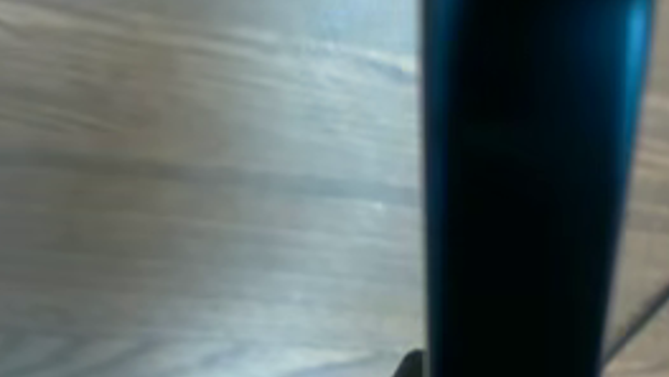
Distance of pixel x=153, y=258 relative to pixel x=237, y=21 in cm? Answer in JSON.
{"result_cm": 12.7}

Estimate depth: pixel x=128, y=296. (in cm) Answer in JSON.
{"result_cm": 44.5}

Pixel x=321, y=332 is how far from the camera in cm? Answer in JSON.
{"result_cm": 46.1}

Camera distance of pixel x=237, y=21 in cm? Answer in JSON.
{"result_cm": 43.1}

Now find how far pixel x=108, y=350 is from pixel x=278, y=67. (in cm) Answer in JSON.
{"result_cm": 16.6}

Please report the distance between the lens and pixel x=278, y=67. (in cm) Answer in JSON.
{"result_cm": 43.7}

